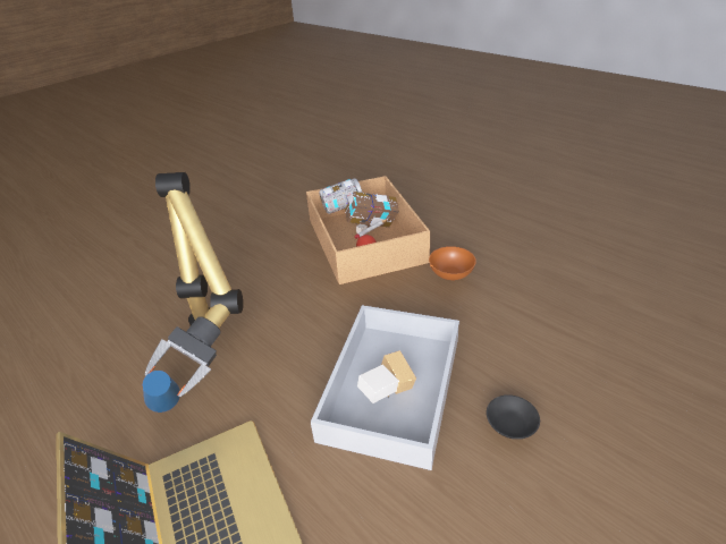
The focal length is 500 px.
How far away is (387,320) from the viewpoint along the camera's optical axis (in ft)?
4.36

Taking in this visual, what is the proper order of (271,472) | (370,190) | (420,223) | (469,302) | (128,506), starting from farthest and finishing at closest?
(370,190)
(420,223)
(469,302)
(271,472)
(128,506)

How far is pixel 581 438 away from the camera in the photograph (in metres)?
1.07

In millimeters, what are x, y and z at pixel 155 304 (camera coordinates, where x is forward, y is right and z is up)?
(1506, -626, -98)

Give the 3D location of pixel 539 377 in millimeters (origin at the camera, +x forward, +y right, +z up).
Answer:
(1205, 427, -257)

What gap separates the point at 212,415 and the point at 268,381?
0.15 meters

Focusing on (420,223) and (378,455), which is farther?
(420,223)

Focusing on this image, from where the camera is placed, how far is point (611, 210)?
1.78m

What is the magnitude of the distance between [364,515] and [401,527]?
73 millimetres

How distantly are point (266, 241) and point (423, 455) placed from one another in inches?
38.95

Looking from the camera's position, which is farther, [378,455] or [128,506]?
[378,455]

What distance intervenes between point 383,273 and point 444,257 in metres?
0.20

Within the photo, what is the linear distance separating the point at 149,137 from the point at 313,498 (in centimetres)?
218.6

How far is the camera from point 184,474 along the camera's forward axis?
1043 mm

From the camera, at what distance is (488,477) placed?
1013 mm

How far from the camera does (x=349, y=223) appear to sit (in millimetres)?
1798

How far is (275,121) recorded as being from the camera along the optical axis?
8.675ft

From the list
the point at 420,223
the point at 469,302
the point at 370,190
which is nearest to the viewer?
the point at 469,302

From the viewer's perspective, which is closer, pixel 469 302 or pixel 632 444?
pixel 632 444

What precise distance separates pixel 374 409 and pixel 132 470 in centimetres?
52.3

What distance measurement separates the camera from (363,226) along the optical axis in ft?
5.68

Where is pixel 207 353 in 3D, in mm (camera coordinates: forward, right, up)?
(1142, -358, -186)

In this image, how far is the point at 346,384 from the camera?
1.22 metres
